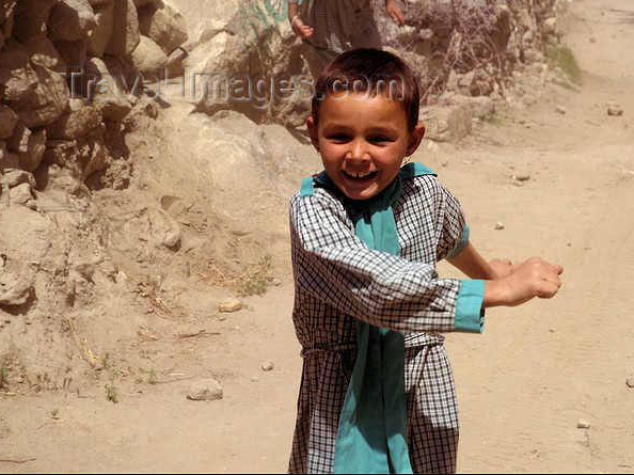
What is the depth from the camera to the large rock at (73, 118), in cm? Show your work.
Opposite edges: (47, 127), (97, 127)
Actual size across the line of sight ~ 26.0 cm
Size in the image = 97 - 47 = 50 px
Focal length ~ 760 px
Distance from the camera = focal length * actual size / size in the image = 760 * 26.0 / 50 = 395.2 cm
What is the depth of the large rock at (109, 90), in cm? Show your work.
Opposite edges: (86, 63), (124, 119)
Actual size across the line of sight ~ 38.3 cm
Size in the image = sqrt((124 - 86)**2 + (119 - 63)**2) = 68 px
Distance from the camera = focal length * actual size / size in the image = 760 * 38.3 / 68 = 428.1 cm
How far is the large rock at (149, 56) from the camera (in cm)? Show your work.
Opposite edges: (133, 49), (164, 65)
Actual size across the line of sight ~ 22.2 cm
Size in the image = sqrt((164 - 133)**2 + (65 - 49)**2) = 35 px
Distance from the camera = focal length * actual size / size in the image = 760 * 22.2 / 35 = 482.1 cm
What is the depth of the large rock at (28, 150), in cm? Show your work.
Opposite edges: (24, 125), (25, 170)
Actual size across the line of sight ~ 21.7 cm
Size in the image = sqrt((25 - 24)**2 + (170 - 125)**2) = 45 px
Distance from the camera = focal length * actual size / size in the image = 760 * 21.7 / 45 = 366.5 cm
